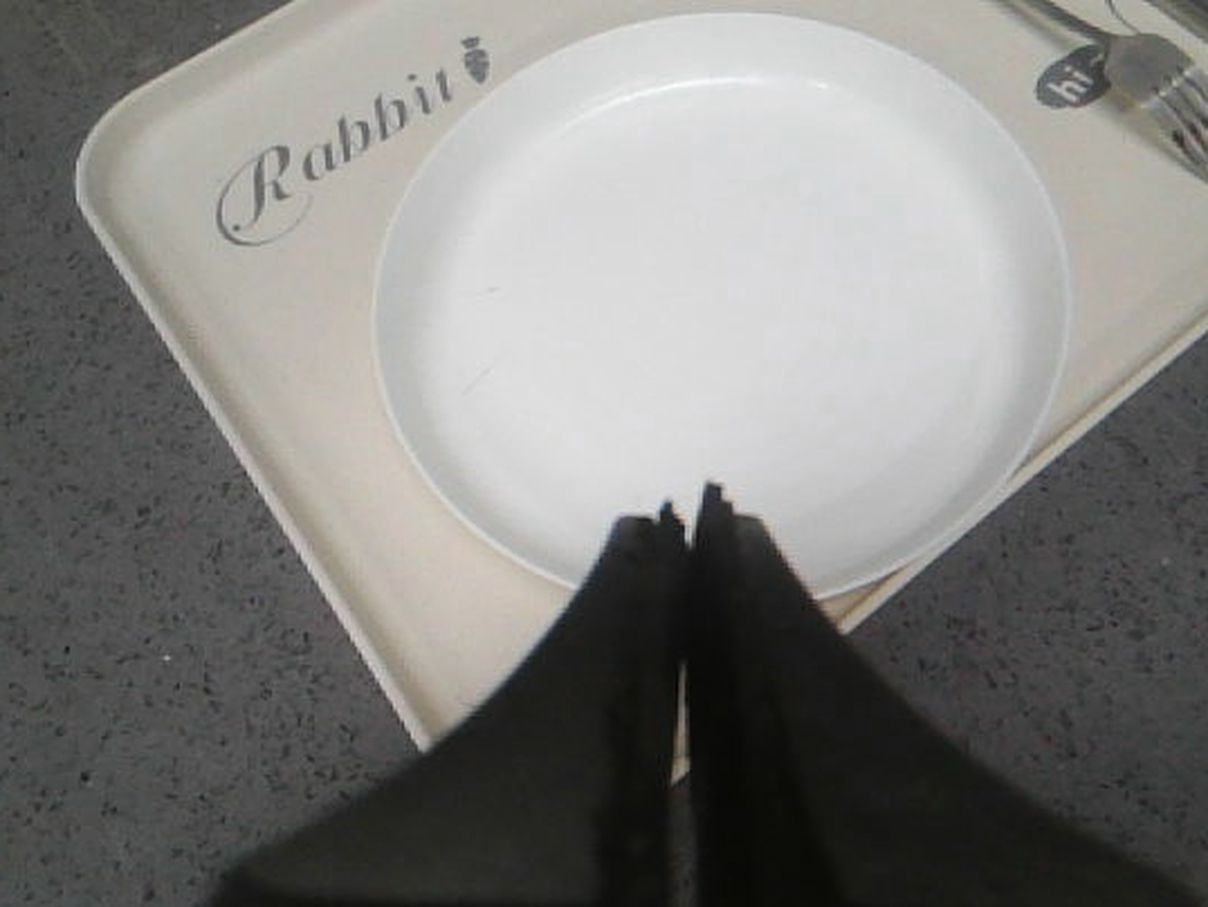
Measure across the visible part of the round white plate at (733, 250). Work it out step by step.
True size: about 18.2 cm
Edge pixels: (381, 286), (1067, 316)
Size in pixels = sqrt((1067 - 381)^2 + (316 - 286)^2) = 687 px
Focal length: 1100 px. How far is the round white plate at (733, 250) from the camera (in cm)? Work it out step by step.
Distance = focal length * true size / size in pixels = 1100 * 18.2 / 687 = 29.1 cm
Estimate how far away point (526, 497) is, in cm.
28.5
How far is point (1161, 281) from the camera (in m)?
0.302
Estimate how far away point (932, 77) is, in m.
0.324
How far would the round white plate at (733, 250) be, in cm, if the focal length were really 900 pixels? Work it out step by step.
Distance = focal length * true size / size in pixels = 900 * 18.2 / 687 = 23.8 cm
